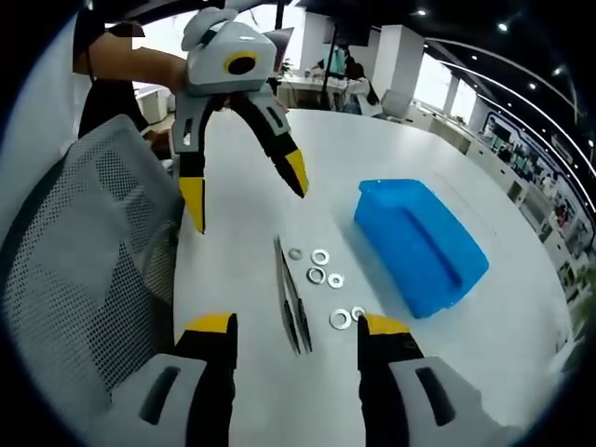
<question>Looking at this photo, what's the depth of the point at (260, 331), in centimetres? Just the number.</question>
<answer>14.5</answer>
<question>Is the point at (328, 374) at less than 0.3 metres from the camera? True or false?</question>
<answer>True</answer>
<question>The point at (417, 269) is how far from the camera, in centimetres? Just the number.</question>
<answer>15.8</answer>
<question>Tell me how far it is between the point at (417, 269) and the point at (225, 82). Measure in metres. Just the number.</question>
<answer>0.240</answer>
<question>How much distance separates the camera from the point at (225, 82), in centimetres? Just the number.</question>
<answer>12.5</answer>
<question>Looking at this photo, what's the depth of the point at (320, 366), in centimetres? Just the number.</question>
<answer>12.9</answer>
